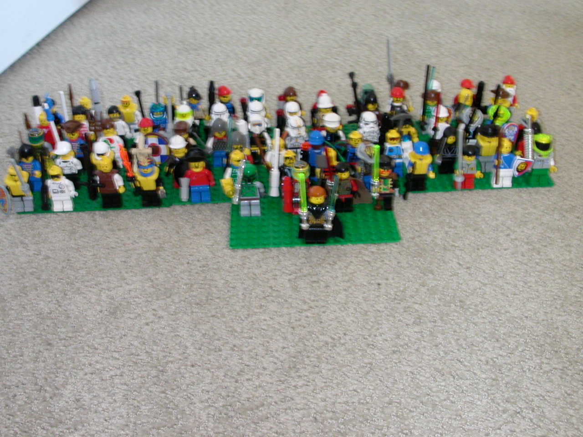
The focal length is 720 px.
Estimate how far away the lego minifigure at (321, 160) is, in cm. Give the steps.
Edge pixels: (309, 133), (333, 170)
Real span ≈ 3.7 cm
Span in pixels = √((333 - 309)² + (170 - 133)²) = 44 px
Depth = focal length · real span / span in pixels = 720 · 3.7 / 44 = 60.5 cm
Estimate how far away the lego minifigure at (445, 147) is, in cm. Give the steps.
Edge pixels: (449, 126), (444, 174)
Real span ≈ 4.0 cm
Span in pixels = √((449 - 444)² + (174 - 126)²) = 48 px
Depth = focal length · real span / span in pixels = 720 · 4.0 / 48 = 60.0 cm
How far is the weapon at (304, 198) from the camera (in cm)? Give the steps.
Edge pixels: (301, 172), (304, 230)
Real span ≈ 4.3 cm
Span in pixels = √((304 - 301)² + (230 - 172)²) = 58 px
Depth = focal length · real span / span in pixels = 720 · 4.3 / 58 = 53.4 cm
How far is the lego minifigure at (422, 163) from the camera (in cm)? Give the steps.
Edge pixels: (418, 141), (421, 191)
Real span ≈ 4.1 cm
Span in pixels = √((421 - 418)² + (191 - 141)²) = 50 px
Depth = focal length · real span / span in pixels = 720 · 4.1 / 50 = 59.0 cm
